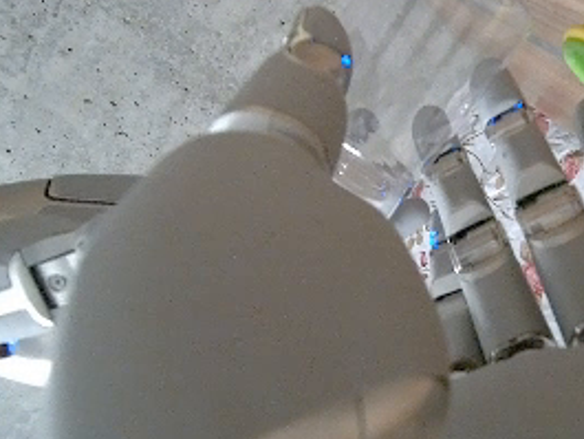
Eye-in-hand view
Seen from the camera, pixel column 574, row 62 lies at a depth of 20.8 cm.
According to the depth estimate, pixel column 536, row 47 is 39.2 cm from the camera.
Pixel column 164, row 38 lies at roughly 73.9 cm from the camera.
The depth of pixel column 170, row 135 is 80.9 cm.
